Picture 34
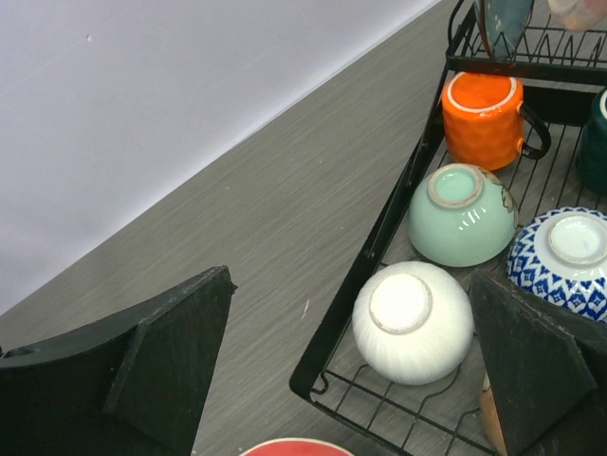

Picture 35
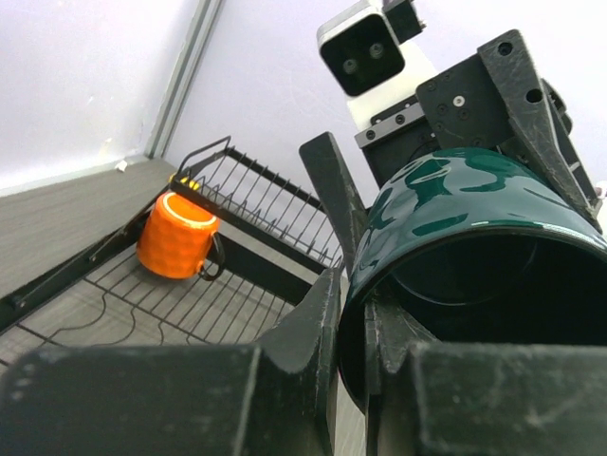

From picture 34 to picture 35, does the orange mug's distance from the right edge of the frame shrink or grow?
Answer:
grow
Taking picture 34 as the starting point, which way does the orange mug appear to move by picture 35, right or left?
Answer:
left
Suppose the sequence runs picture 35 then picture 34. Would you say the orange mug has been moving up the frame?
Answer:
yes
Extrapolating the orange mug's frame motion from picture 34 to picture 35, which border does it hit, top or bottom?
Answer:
bottom
